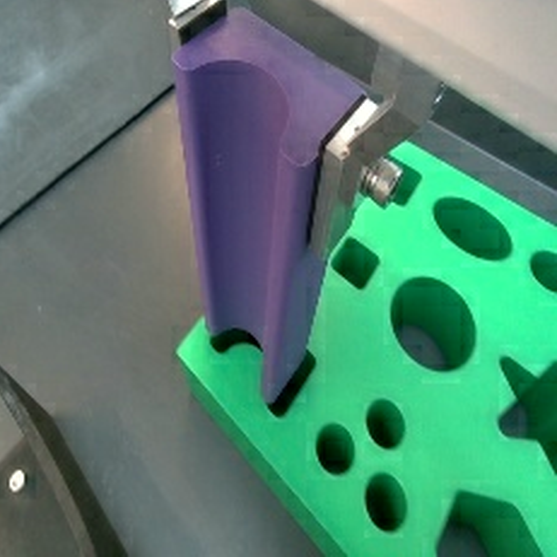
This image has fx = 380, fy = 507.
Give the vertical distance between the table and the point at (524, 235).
It's 49 millimeters up.
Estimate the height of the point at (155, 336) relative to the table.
It's 0 millimeters up.
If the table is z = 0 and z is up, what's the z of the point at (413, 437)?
Its height is 49 millimeters.
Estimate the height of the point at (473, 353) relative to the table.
It's 50 millimeters up.
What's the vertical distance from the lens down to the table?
The camera is at 273 millimeters.
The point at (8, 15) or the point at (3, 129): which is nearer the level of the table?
It's the point at (3, 129).
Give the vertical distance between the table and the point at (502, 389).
Its height is 50 millimeters.
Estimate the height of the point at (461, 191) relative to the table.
Its height is 50 millimeters.
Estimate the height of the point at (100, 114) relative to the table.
Its height is 19 millimeters.
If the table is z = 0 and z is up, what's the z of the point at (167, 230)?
It's 0 millimeters up.
